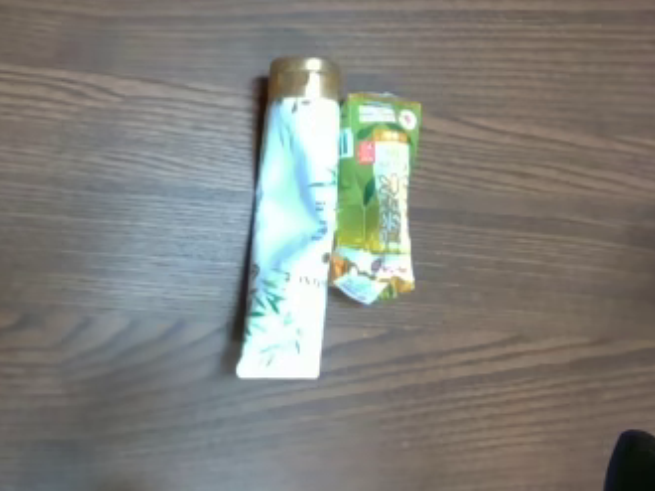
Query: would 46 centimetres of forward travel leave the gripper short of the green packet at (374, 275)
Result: No
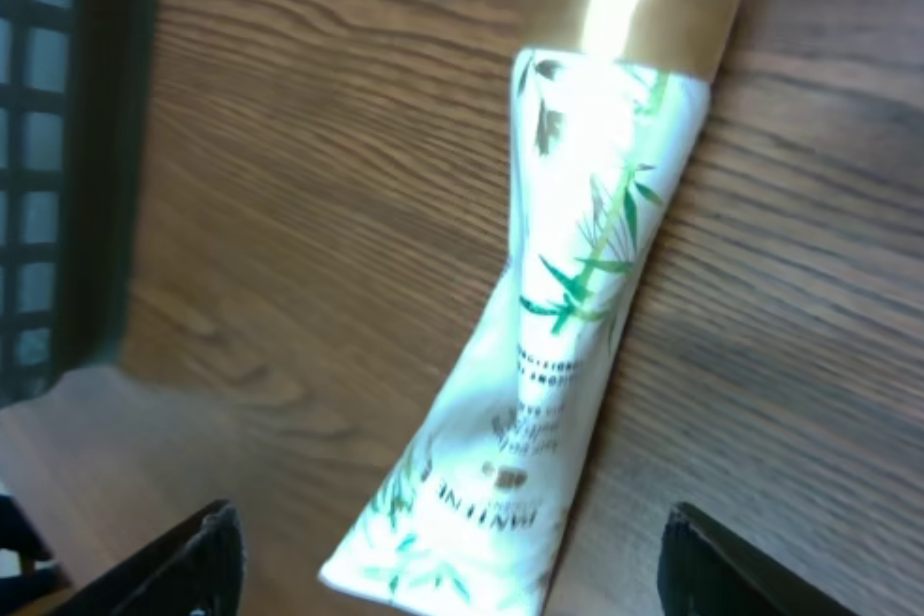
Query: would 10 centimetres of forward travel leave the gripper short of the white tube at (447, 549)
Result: No
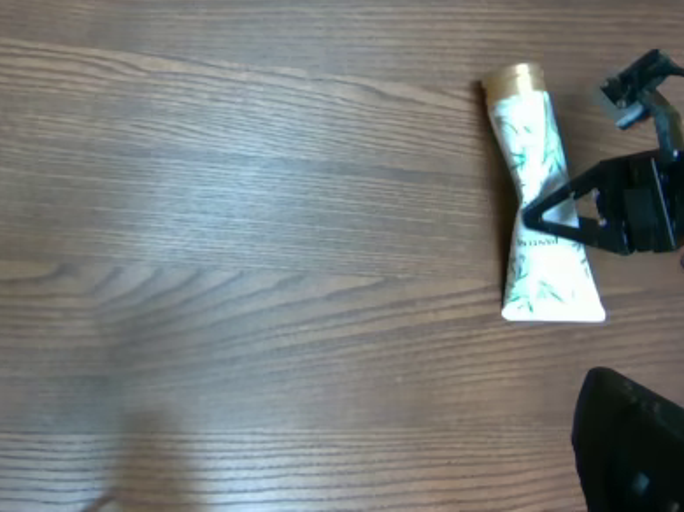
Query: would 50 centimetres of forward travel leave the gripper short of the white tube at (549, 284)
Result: No
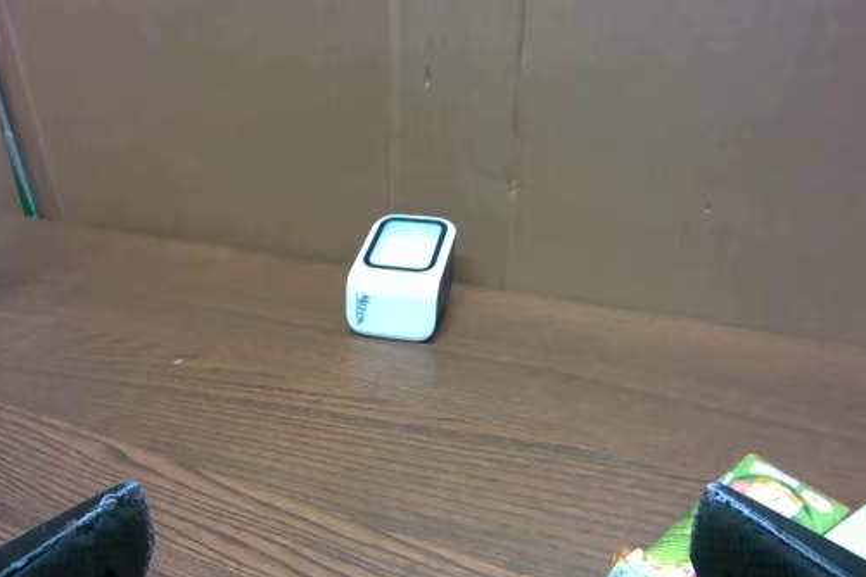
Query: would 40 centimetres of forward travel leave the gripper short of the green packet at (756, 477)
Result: No
